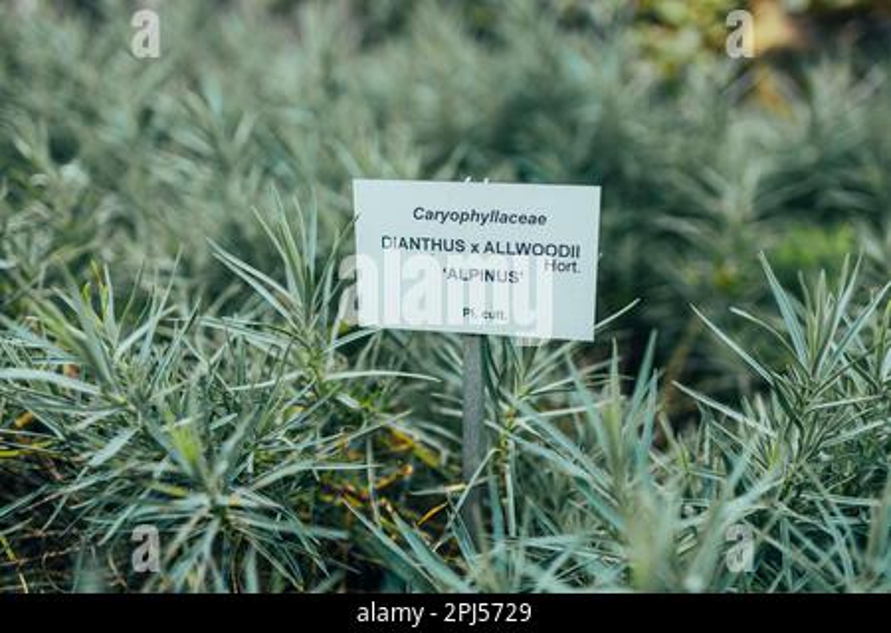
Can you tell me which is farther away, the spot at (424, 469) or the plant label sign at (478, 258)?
spot at (424, 469)
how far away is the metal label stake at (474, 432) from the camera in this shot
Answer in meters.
0.572
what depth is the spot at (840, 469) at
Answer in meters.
0.559
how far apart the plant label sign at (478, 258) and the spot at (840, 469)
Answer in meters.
0.171
